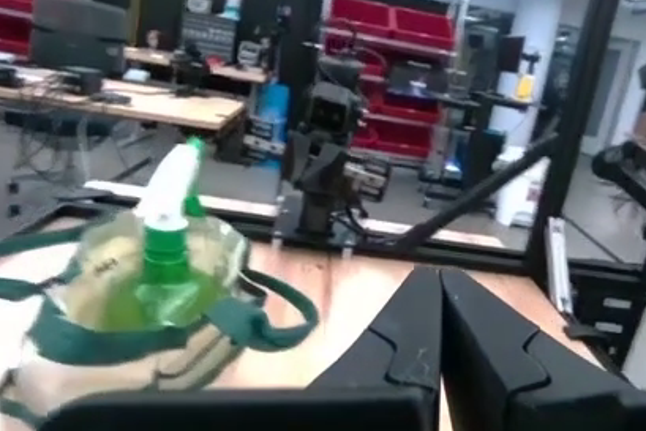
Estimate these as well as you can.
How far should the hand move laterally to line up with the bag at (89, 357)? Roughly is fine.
Left: 0.16 meters
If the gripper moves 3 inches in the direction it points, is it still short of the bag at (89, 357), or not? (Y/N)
Y
